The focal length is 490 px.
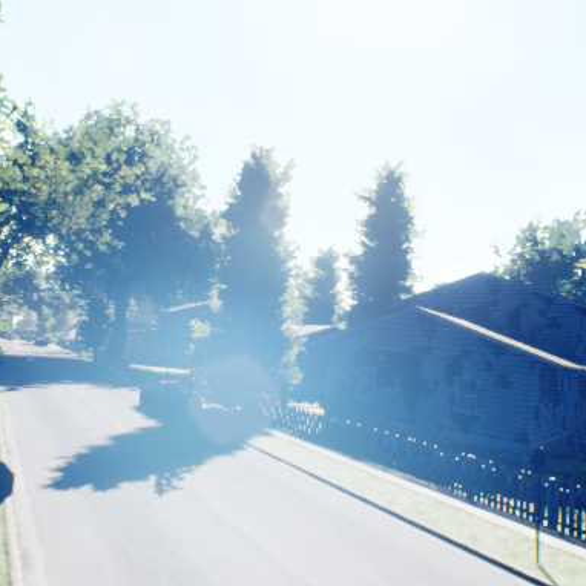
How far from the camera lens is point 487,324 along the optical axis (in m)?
32.3

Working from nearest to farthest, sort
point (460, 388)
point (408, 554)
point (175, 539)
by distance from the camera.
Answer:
point (175, 539) → point (408, 554) → point (460, 388)

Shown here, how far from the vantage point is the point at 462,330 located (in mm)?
23140

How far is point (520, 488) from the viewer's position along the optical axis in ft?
45.7

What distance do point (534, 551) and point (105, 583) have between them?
29.7 ft

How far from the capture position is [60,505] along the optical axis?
1087 cm

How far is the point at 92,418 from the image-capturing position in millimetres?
22150

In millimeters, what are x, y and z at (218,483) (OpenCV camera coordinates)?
(-2153, 5458, 13902)

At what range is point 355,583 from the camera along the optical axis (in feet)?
28.7

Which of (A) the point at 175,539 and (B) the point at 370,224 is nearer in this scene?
(A) the point at 175,539

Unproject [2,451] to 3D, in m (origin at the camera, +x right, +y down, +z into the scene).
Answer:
(-8.80, 4.81, 14.38)

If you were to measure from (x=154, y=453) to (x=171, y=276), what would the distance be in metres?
45.2

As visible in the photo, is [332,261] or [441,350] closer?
[441,350]

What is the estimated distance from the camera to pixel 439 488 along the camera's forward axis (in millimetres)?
15780

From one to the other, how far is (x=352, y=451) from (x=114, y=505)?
37.7 ft

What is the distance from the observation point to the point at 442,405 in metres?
23.2

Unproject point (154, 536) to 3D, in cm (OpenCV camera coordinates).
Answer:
(-282, 491, 977)

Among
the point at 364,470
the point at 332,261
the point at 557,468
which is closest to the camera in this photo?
the point at 364,470

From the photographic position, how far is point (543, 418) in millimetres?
23382

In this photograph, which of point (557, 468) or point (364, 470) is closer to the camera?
point (364, 470)

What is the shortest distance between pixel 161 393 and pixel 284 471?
11.4 meters

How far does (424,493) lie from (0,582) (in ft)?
37.9

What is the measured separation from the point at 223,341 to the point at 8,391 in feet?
42.7
